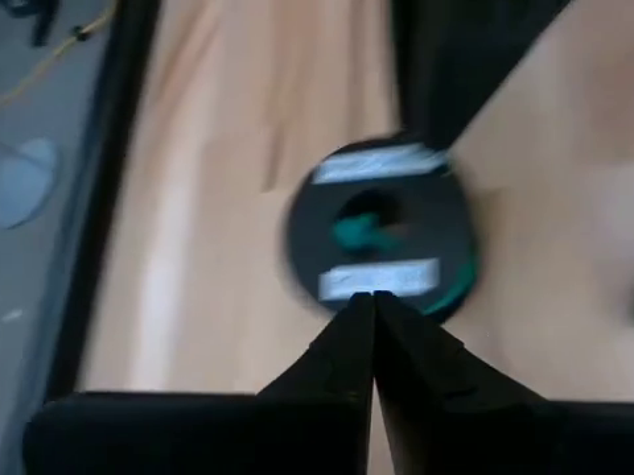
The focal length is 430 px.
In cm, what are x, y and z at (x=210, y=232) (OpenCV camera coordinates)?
(-5.3, -0.2, 21.4)

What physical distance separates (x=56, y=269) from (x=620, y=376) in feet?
0.828

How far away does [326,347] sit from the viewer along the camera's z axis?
0.241ft

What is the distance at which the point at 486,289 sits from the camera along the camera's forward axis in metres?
0.154

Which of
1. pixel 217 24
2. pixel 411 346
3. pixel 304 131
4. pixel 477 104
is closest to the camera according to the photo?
pixel 411 346

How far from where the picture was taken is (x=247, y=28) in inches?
10.12

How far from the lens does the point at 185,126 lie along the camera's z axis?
0.249 meters

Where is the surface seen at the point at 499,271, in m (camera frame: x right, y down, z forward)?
(0.066, 0.012, 0.154)

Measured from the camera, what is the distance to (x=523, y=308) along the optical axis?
0.482ft

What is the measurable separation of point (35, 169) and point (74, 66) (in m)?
0.533

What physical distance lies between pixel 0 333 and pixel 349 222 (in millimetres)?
1844

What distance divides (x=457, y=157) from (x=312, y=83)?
0.292 ft

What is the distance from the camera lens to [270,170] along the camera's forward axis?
213 millimetres

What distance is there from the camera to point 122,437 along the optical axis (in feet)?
0.115

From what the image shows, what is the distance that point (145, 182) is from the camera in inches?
9.70

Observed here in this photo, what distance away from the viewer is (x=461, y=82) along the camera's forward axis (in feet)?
0.384

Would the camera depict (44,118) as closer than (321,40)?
No

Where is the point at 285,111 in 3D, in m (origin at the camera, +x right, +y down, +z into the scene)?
(-0.016, -0.065, 0.222)

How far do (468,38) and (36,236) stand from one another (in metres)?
1.894

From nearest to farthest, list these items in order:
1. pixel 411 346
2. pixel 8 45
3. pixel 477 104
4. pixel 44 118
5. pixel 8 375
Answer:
pixel 411 346, pixel 477 104, pixel 8 375, pixel 44 118, pixel 8 45

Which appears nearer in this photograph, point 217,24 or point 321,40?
point 321,40

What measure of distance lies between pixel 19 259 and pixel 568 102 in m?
1.933
